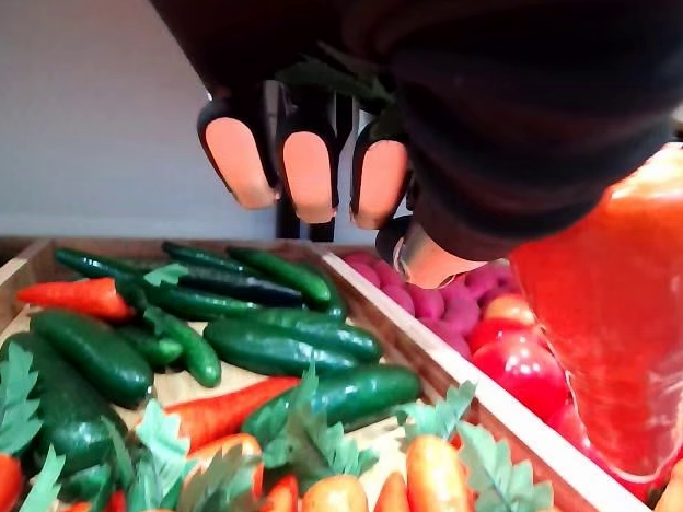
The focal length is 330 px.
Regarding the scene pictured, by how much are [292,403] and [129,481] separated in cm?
10.2

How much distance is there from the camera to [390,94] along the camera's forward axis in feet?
0.295

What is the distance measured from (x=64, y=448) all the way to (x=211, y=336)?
15.9cm

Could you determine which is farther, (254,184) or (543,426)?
(543,426)

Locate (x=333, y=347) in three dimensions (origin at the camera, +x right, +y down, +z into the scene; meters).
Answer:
(-0.009, 0.102, 0.365)

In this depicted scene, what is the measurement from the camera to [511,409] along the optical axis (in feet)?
0.858

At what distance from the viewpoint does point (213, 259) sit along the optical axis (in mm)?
479

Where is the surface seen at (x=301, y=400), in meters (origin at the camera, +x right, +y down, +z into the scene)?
(-0.028, 0.103, 0.233)

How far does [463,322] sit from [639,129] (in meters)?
0.405

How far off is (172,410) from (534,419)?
280 mm

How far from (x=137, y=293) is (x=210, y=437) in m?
0.181

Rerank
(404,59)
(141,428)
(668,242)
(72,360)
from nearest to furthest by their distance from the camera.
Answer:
1. (404,59)
2. (668,242)
3. (141,428)
4. (72,360)

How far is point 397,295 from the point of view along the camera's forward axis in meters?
0.495

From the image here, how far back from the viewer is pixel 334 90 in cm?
9.3

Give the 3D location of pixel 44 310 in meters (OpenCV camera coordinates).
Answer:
(-0.302, 0.055, 0.346)

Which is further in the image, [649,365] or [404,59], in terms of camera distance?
[649,365]

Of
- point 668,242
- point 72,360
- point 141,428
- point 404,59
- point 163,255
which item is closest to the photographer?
point 404,59

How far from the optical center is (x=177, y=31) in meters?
0.072

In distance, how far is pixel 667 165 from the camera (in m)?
0.087

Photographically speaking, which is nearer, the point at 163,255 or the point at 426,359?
the point at 426,359

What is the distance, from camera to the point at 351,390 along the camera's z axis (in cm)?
29.5

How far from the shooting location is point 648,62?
0.047 meters

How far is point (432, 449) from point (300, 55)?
256 mm
